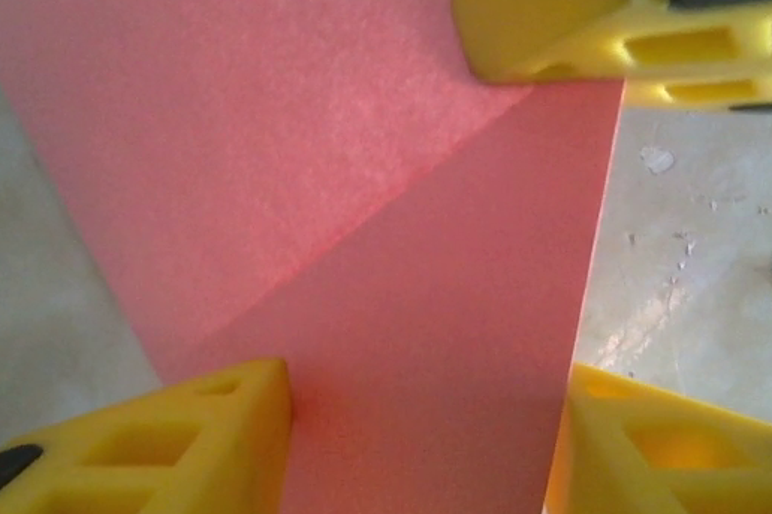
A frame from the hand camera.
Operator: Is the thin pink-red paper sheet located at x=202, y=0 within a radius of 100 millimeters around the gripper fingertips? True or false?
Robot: true
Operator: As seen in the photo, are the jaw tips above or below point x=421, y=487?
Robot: above
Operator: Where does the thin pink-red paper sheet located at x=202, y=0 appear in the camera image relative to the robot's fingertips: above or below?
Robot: above
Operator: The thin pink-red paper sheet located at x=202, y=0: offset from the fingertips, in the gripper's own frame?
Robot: left by 38 millimeters, up by 54 millimeters and forward by 39 millimeters
